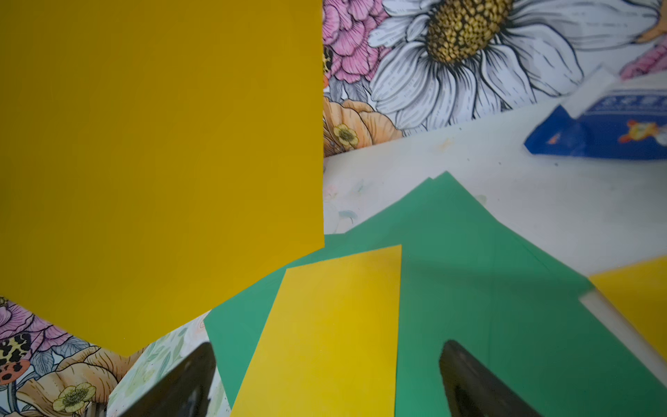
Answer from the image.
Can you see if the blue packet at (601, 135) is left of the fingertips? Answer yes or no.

No

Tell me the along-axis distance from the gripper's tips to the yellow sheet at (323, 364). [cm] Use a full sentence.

Along where the gripper points, the separation between its tips and the yellow sheet at (323, 364) is 9.9 cm.

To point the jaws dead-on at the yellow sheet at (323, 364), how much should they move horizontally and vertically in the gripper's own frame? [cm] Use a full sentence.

It's 0.6 cm left and 15.9 cm down in the gripper's frame.

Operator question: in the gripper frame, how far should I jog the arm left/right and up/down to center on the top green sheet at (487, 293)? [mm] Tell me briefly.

You'd move 139 mm right and 58 mm down.

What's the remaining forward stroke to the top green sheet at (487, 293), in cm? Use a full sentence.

Counting only the direction the gripper points, the top green sheet at (487, 293) is ahead of the jaw tips by 9.4 cm.

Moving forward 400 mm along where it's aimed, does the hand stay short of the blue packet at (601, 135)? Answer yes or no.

No

